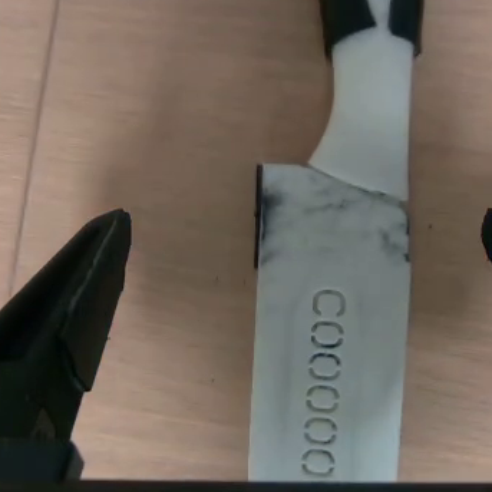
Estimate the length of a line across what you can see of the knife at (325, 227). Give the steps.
Real span ≈ 3.9 cm
Edge pixels: (256, 224), (408, 231)
Span in the image = √((408 − 256)² + (231 − 224)²) = 152 px
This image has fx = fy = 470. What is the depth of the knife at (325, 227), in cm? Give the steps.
Distance = focal length × real span / span in the image = 470 × 3.9 / 152 = 12.1 cm
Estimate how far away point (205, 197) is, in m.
0.14
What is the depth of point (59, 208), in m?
0.14
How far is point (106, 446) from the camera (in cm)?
14.5
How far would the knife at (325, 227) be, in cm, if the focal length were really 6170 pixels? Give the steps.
Distance = focal length × real span / span in the image = 6170 × 3.9 / 152 = 158.3 cm
